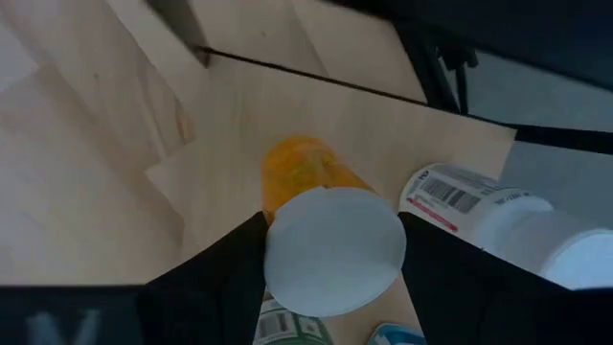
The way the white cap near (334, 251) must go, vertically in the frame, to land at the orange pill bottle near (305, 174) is up.
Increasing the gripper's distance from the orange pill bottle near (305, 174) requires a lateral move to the right.
